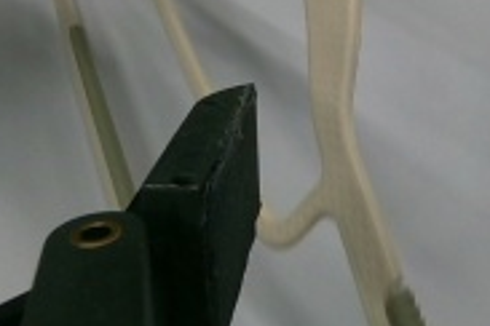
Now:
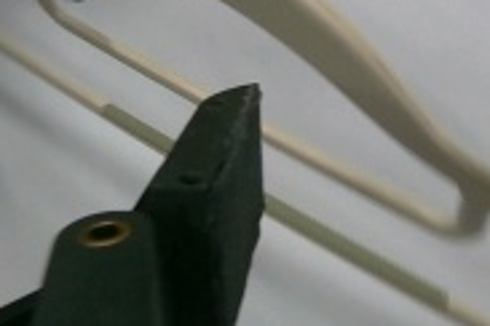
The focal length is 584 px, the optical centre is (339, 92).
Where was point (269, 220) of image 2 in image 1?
hidden
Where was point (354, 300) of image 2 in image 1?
hidden
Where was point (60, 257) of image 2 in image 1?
on the gripper
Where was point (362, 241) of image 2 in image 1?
hidden
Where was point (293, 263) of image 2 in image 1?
hidden
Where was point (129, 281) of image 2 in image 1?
on the gripper
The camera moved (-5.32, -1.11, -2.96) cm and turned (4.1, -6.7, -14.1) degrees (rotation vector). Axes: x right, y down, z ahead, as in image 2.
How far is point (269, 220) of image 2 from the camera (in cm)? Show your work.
Same point in image 1: hidden, so can't triangulate
Depth ≈ 23.5 cm
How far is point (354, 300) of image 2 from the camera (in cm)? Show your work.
Same point in image 1: hidden, so can't triangulate
Depth ≈ 21.1 cm
